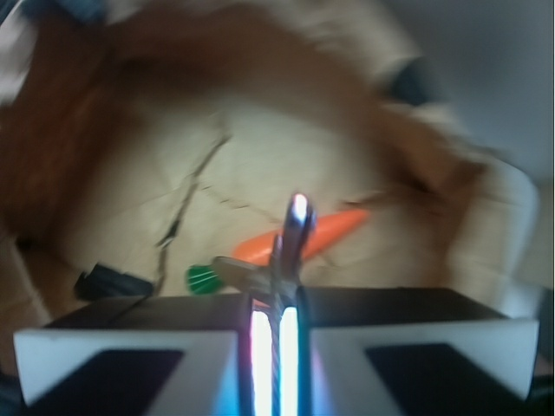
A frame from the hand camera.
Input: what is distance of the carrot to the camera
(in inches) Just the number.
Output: 7.5
